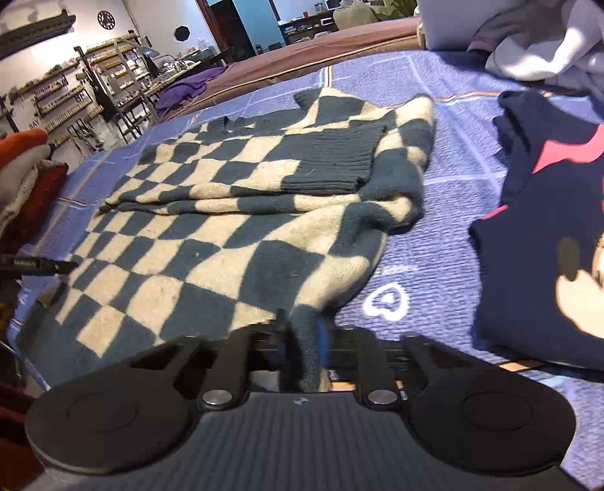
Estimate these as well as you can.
Out of point (253, 30) and point (359, 103), the one further from the camera is point (253, 30).
From the look of it, point (341, 233) is 18.2 cm from the camera.
From the viewpoint of this photo, point (201, 158) is 35.0 cm away.
